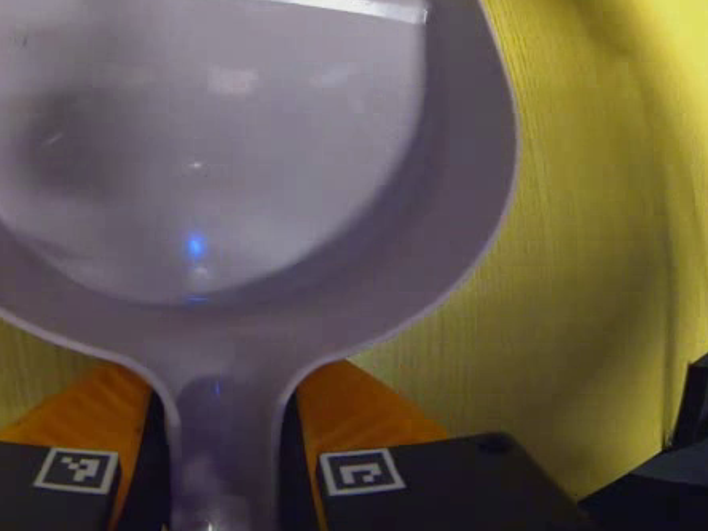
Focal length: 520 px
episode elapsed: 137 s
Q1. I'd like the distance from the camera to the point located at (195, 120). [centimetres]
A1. About 15.2 cm.

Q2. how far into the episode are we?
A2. 137 s

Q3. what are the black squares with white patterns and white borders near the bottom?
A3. fiducial markers on the gripper fingers

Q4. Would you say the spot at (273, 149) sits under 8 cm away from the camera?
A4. No.

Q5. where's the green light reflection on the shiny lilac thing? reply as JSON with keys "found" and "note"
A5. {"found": false, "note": "no green reflection visible; the bright coloured spot on it is blue, in the lower part of the rounded body"}

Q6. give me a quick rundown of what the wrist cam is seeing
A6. A shiny greyish-lilac item with a wide, rounded body and a narrow neck fills much of the upper left. Its neck runs down between two gripper fingers with orange parts and black-and-white square markers. Underneath is a yellowish surface with a faint wood-like grain, and there's something dark at the right edge.

